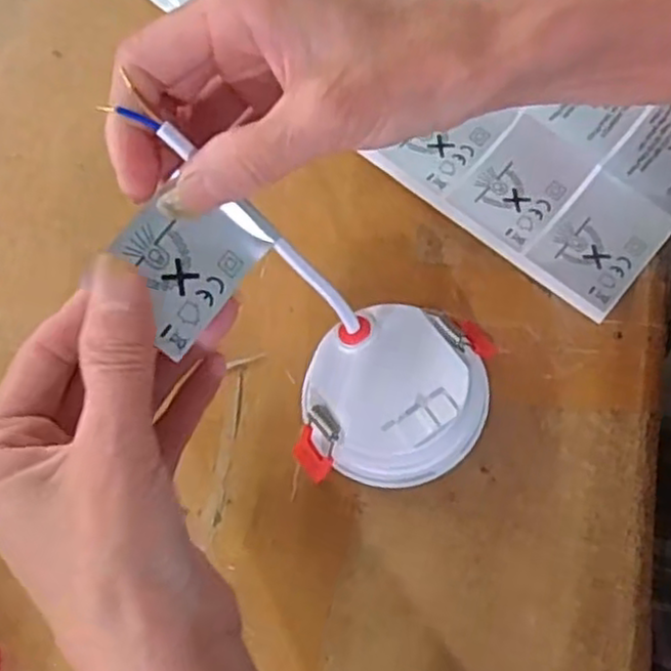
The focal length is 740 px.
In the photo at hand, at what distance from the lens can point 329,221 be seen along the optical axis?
32.6 cm

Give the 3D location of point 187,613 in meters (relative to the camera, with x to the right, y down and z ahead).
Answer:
(-0.038, 0.072, 0.192)

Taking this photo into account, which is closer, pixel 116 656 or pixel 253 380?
pixel 116 656

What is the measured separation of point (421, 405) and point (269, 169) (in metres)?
0.099

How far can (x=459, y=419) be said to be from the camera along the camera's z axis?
26.1 cm

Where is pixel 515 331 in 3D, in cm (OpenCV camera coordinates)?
(7.5, -0.2, 30.3)

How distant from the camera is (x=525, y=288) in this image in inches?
12.15

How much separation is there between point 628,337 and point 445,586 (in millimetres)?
126

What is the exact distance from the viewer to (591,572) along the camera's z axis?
275 millimetres

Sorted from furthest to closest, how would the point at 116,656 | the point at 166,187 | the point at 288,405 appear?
the point at 288,405 > the point at 166,187 > the point at 116,656

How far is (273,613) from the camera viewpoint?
280 mm

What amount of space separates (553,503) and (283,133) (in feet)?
0.564

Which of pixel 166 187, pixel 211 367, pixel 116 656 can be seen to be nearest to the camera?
pixel 116 656

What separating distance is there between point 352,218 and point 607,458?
0.147 metres

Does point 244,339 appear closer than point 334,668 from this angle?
No

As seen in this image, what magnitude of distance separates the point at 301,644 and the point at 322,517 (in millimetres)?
48

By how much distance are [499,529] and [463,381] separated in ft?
0.207

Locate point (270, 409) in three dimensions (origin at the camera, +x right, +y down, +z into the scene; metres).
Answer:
(-0.026, 0.030, 0.303)

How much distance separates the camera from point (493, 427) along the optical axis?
0.292 m

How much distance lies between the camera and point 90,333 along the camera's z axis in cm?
21.1

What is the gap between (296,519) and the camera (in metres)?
0.290

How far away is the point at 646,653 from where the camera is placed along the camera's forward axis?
0.269 m

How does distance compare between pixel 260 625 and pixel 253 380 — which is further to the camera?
pixel 253 380
